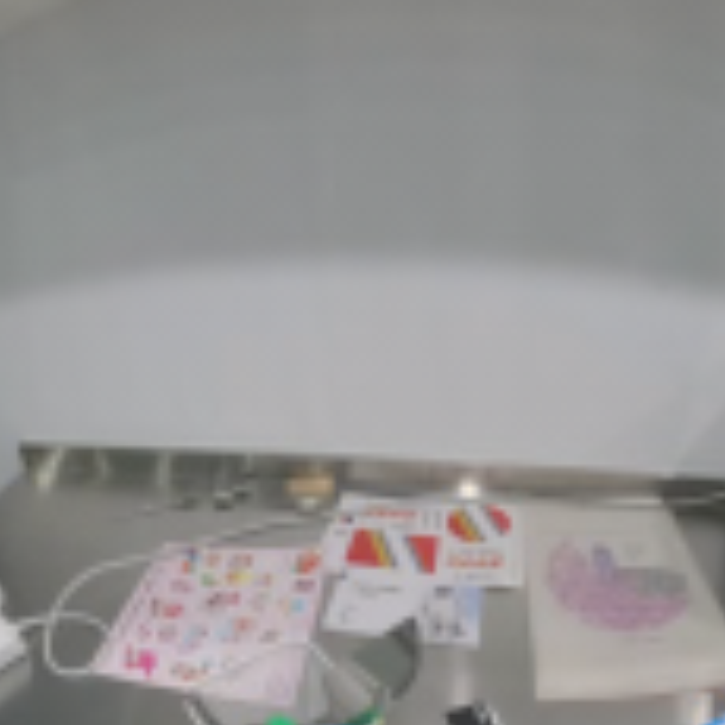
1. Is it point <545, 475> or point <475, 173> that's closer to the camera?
point <475, 173>
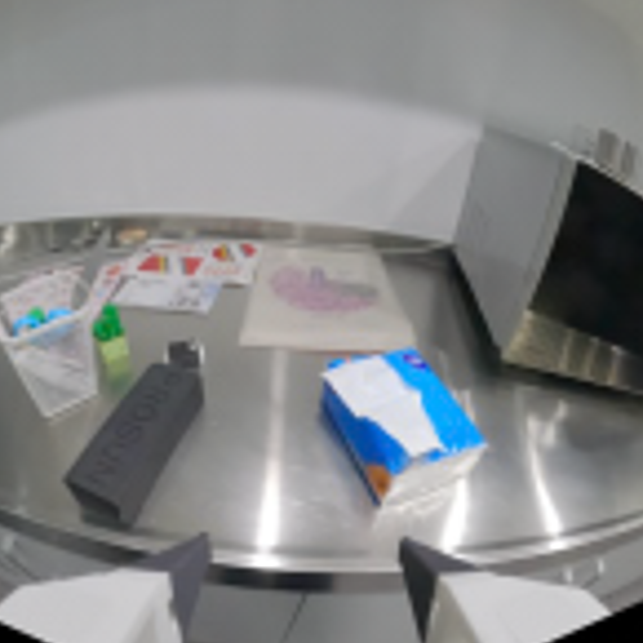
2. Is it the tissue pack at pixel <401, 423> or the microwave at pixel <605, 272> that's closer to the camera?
the tissue pack
